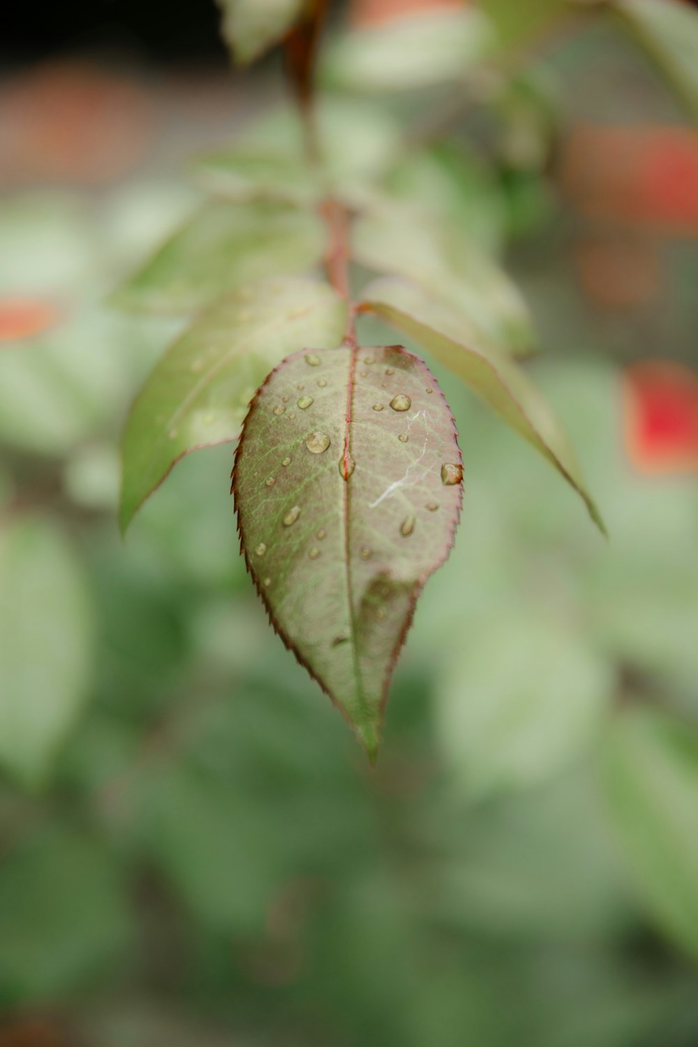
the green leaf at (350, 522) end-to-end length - 37 mm
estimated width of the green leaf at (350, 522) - 20 mm
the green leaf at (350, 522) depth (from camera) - 121 mm
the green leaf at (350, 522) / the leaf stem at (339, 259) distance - 53 mm
